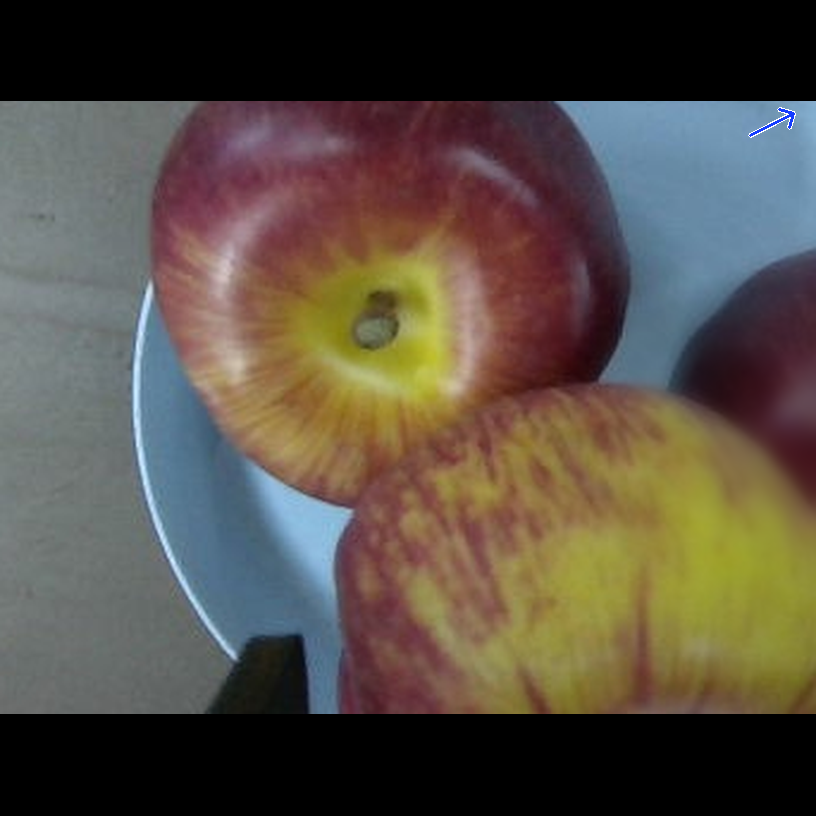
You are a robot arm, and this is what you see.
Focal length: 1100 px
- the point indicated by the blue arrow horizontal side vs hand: right
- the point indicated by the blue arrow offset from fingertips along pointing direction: 62 millimeters
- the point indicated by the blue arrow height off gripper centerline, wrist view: up: 81 millimeters
